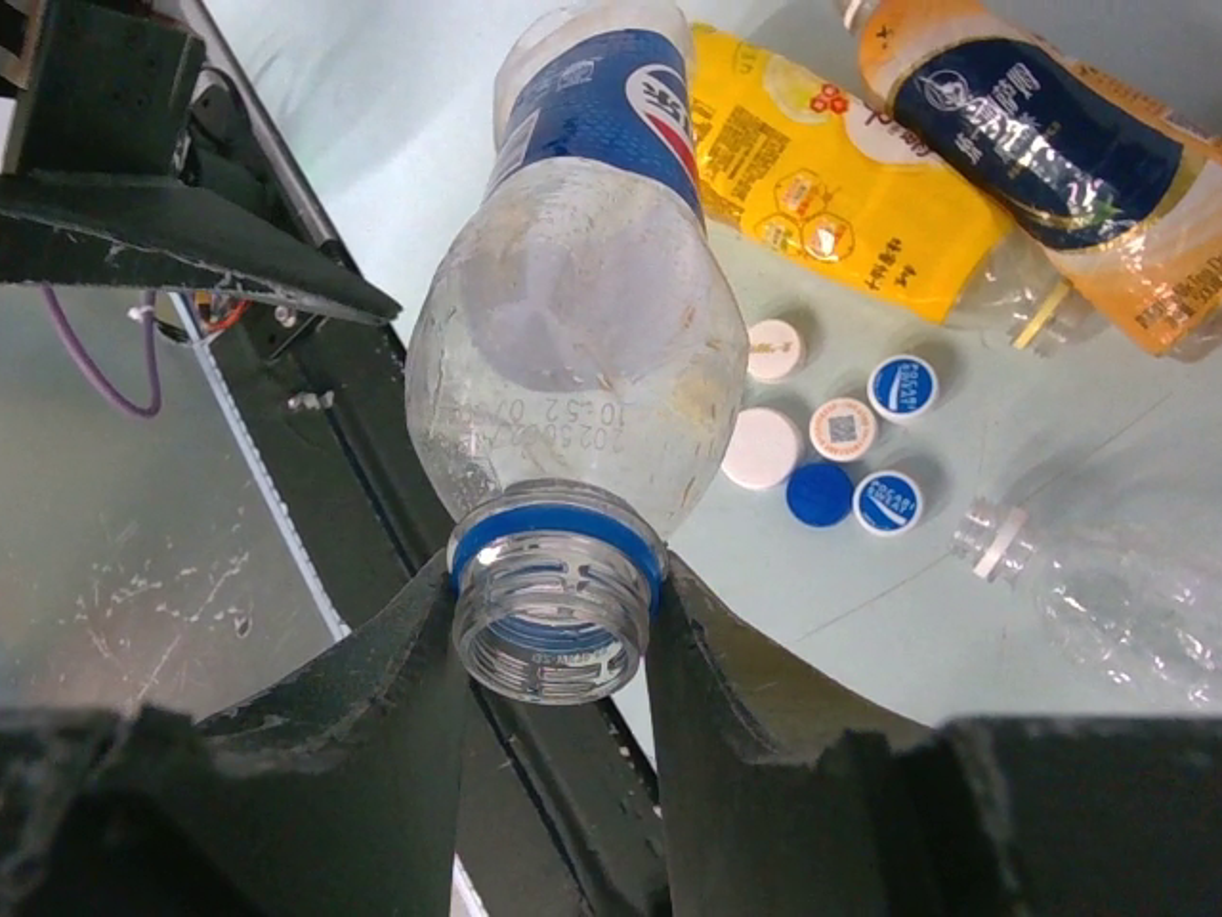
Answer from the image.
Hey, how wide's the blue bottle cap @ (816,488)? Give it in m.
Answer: The real width of the blue bottle cap @ (816,488) is roughly 0.029 m.
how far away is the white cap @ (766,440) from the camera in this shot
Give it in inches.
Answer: The white cap @ (766,440) lies at roughly 15.4 in from the camera.
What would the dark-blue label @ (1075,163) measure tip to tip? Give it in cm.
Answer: Along its longest axis, the dark-blue label @ (1075,163) measures 10.1 cm.
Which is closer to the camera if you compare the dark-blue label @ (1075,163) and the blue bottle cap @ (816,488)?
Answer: For the dark-blue label @ (1075,163) versus the blue bottle cap @ (816,488), closer to the camera is the dark-blue label.
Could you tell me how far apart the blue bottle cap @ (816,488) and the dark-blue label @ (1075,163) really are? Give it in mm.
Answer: Measured point to point, the blue bottle cap @ (816,488) and the dark-blue label @ (1075,163) are 163 mm apart.
